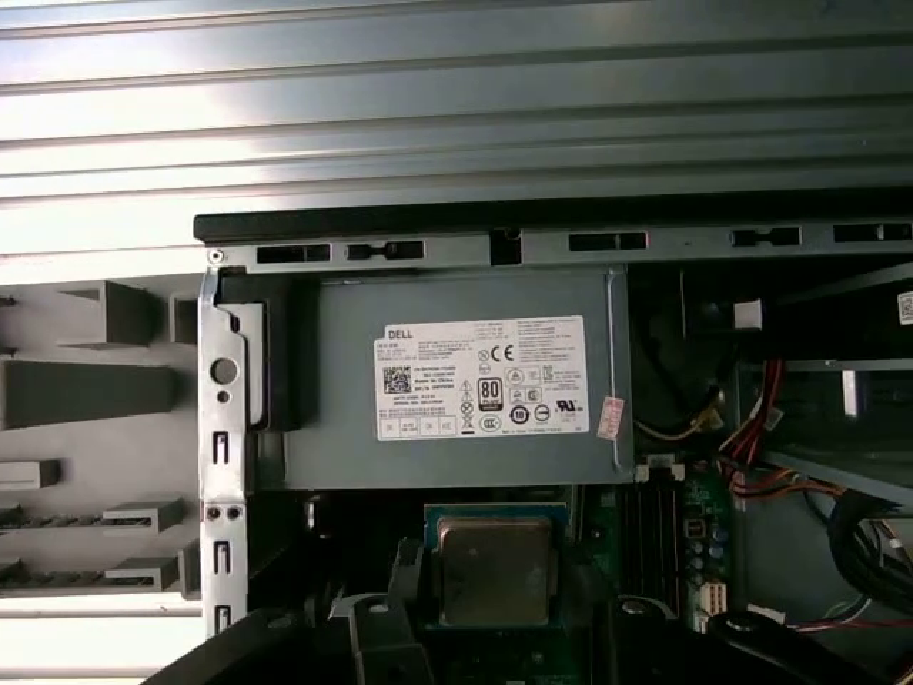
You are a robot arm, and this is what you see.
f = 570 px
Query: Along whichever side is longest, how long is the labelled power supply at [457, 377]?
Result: Approximately 0.117 m.
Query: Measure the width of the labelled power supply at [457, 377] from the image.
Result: Approximately 0.077 m.
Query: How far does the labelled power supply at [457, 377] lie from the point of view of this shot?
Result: Approximately 0.209 m.
